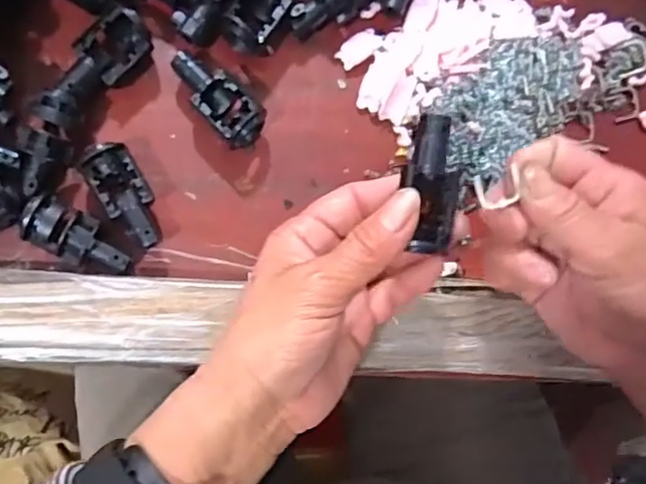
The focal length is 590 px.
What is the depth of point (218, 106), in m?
0.294
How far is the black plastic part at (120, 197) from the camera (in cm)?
30.0
